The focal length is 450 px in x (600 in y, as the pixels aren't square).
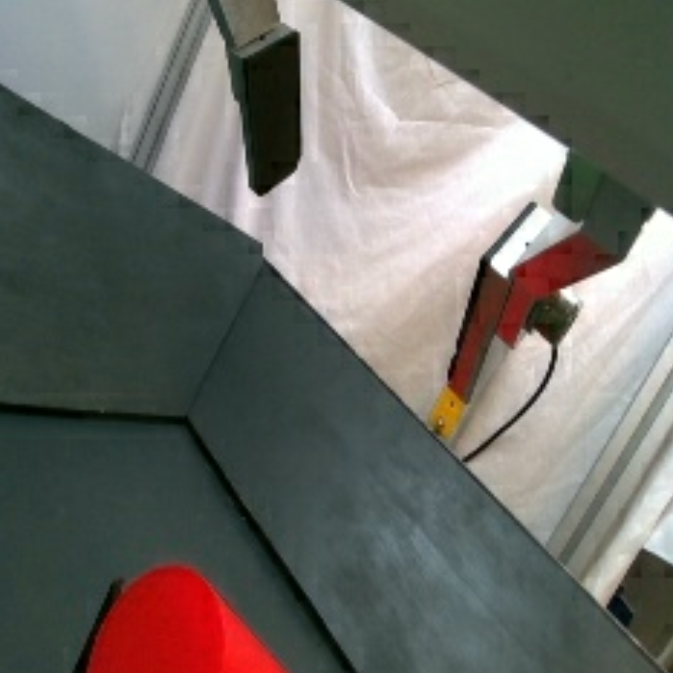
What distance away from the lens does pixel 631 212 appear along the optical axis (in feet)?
0.275

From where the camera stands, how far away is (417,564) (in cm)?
43.4

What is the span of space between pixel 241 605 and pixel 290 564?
6.8 cm

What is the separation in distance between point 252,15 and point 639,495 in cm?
51.9

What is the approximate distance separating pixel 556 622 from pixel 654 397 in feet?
0.717

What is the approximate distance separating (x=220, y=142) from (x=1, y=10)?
37.9 cm

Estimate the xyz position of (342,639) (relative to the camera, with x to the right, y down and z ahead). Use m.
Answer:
(0.005, 0.202, 0.396)

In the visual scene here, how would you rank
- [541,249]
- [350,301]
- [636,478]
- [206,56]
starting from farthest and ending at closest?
1. [206,56]
2. [350,301]
3. [636,478]
4. [541,249]

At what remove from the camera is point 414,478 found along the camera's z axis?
485mm

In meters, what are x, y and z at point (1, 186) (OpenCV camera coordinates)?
(-0.280, -0.094, 0.373)

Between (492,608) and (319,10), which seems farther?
(319,10)

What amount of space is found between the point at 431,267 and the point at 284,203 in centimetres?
29.6

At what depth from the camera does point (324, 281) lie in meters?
0.727

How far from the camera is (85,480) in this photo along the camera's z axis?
366 mm

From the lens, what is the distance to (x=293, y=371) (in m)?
0.558

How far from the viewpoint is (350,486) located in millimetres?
477

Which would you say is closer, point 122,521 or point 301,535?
point 122,521

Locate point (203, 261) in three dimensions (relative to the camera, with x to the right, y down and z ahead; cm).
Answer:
(-16.5, -7.0, 56.2)

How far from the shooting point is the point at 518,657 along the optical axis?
0.393 m

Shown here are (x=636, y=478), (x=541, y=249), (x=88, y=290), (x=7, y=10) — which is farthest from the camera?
(x=7, y=10)

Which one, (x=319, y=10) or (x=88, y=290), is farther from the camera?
(x=319, y=10)

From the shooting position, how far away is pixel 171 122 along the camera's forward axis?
0.957 metres

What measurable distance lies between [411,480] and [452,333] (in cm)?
19.3
